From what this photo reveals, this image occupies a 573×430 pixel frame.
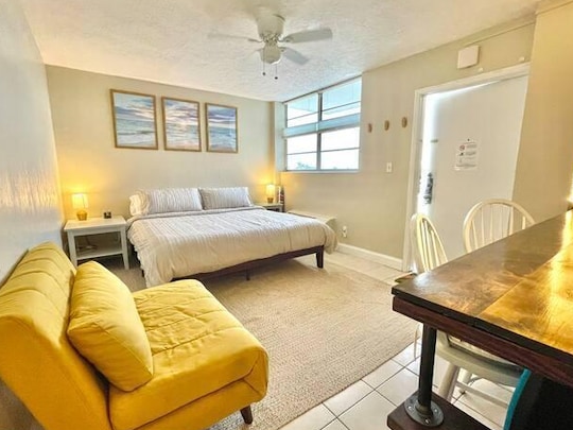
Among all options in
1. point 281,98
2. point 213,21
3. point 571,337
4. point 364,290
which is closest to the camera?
point 571,337

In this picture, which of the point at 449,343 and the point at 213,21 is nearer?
the point at 449,343

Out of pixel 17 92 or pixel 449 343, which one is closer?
pixel 449 343

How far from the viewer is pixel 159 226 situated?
2935 millimetres

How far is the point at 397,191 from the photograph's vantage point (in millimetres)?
3161

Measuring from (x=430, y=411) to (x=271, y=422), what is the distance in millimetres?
855

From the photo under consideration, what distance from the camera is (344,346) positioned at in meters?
1.86

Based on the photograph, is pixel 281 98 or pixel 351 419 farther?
pixel 281 98

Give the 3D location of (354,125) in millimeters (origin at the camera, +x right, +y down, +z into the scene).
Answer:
(918, -1200, 3685)

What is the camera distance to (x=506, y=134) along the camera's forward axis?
7.77ft

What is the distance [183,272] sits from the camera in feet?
7.69

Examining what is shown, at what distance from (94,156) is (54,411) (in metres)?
3.55

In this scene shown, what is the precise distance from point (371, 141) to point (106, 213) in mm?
3506

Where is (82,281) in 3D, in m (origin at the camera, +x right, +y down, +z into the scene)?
(-0.91, 0.30, 1.23)

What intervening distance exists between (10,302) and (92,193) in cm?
331

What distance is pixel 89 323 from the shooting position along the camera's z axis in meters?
0.87

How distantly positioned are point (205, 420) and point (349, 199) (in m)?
3.12

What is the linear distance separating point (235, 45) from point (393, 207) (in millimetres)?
2392

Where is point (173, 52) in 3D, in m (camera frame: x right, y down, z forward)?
(-1.14, -1.64, 2.77)

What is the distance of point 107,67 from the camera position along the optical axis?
3.21m

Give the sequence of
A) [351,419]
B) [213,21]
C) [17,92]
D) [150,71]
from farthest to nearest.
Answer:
[150,71] > [213,21] > [17,92] > [351,419]

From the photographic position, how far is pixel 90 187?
356 cm

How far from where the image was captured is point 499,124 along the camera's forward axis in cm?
241
